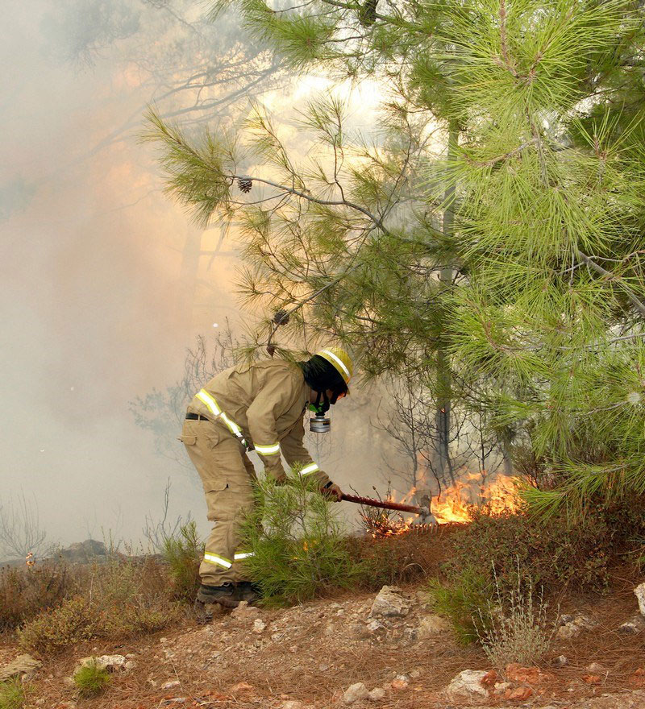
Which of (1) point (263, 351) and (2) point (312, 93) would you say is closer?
(1) point (263, 351)

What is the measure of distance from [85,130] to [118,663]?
542 centimetres

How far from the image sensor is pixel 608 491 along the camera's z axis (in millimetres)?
3133

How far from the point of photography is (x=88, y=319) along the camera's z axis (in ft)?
23.1

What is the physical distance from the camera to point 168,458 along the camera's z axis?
723cm

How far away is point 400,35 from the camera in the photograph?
4398 mm

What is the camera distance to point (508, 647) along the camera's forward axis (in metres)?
2.78

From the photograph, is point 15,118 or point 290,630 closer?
point 290,630

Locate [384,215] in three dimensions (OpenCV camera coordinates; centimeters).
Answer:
(40, -90, 469)

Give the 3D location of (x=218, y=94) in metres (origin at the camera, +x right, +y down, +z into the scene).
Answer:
(-1.04, -2.62, 7.34)

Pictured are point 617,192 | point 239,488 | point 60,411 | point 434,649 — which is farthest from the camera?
point 60,411

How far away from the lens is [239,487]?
14.0 ft

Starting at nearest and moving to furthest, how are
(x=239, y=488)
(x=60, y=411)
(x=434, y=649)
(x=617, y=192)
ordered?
1. (x=617, y=192)
2. (x=434, y=649)
3. (x=239, y=488)
4. (x=60, y=411)

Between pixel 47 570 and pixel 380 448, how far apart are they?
341 cm

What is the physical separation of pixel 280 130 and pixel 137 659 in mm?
5526

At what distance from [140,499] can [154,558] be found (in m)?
1.22

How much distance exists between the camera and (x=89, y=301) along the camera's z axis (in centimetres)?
704

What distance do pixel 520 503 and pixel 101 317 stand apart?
4.59 meters

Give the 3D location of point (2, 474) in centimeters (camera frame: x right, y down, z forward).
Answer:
(-304, 114, 693)

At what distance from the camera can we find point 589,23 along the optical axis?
116 inches

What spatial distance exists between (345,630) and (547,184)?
7.53 ft

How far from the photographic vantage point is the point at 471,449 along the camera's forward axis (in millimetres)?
6566

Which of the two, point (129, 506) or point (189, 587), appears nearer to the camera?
point (189, 587)
